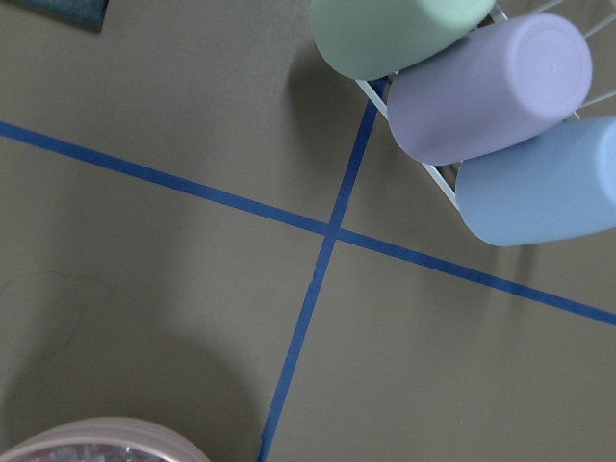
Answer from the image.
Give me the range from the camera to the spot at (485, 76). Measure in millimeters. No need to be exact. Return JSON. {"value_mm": 225}
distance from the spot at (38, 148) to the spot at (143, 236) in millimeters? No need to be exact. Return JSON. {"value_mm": 99}
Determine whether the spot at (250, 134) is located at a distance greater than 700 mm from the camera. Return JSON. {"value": false}
